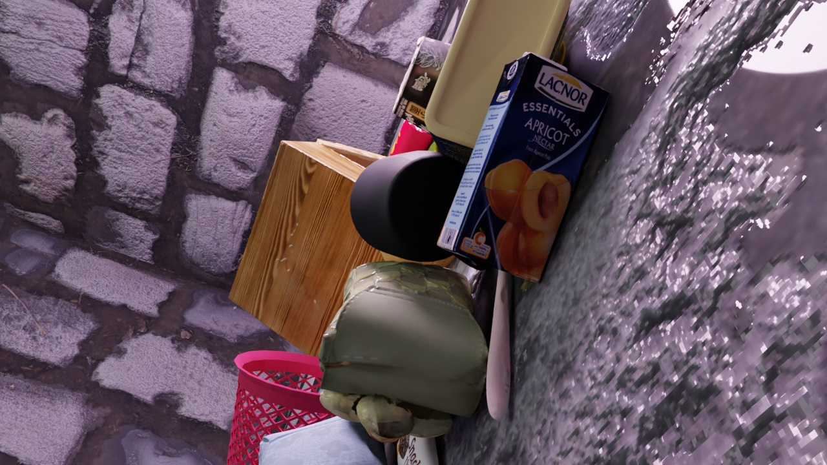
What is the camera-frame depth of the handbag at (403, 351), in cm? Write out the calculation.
Opposite edges: (394, 261), (394, 439)
Actual size across the view ≈ 13.4 cm
Size in the image = 439 − 261 = 178 px
Focal length ≈ 590 px
Depth = focal length × actual size / size in the image = 590 × 13.4 / 178 = 44.4 cm
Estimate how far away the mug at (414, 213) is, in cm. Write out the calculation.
Opposite edges: (350, 196), (454, 196)
Actual size across the view ≈ 8.3 cm
Size in the image = 454 − 350 = 104 px
Depth = focal length × actual size / size in the image = 590 × 8.3 / 104 = 47.1 cm
